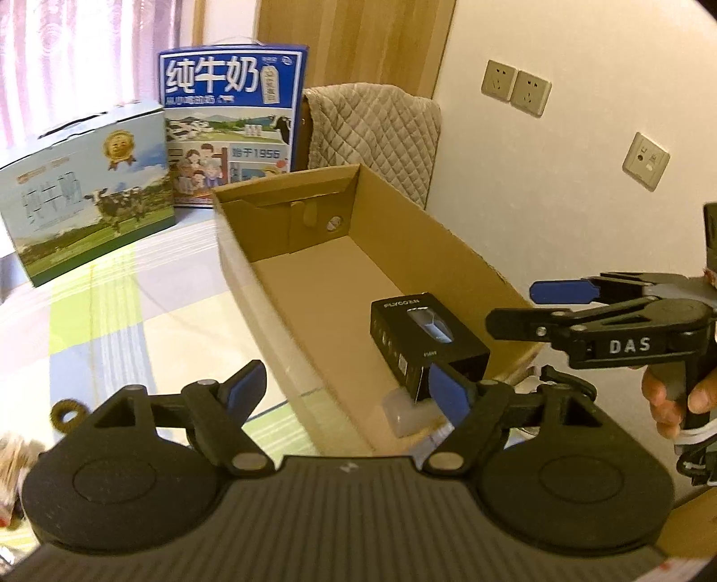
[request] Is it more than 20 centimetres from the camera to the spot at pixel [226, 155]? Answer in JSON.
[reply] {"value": true}
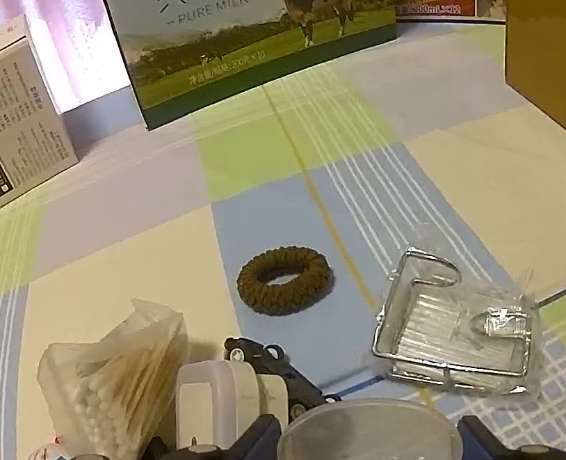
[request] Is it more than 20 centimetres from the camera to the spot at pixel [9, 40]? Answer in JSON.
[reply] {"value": true}
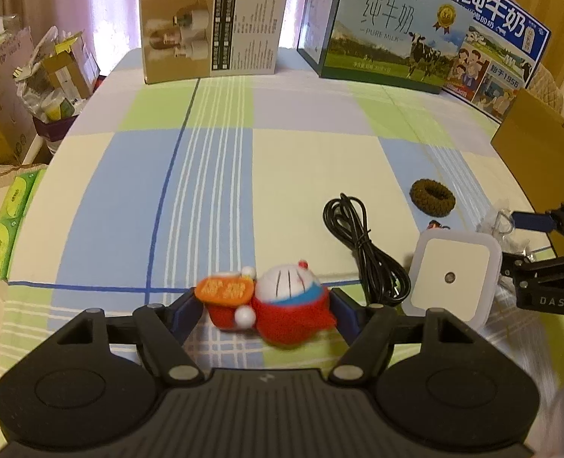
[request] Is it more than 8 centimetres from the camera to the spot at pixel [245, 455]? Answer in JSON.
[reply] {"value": false}
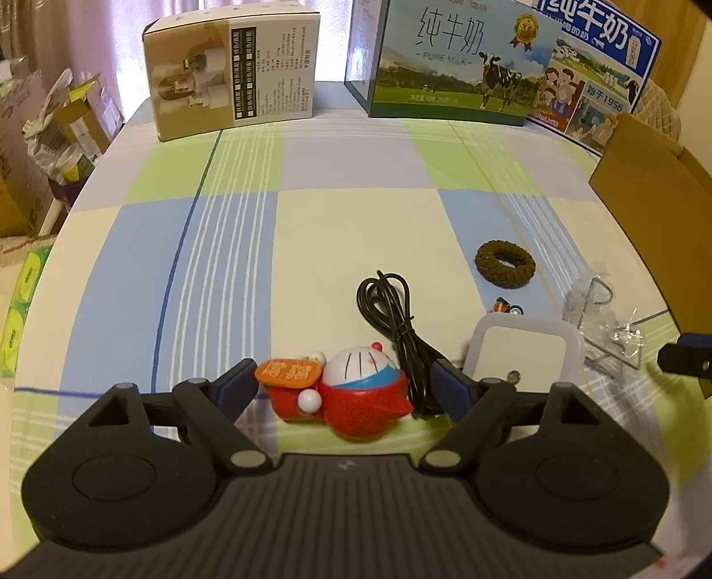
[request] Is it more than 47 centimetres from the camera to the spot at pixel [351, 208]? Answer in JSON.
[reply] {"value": false}
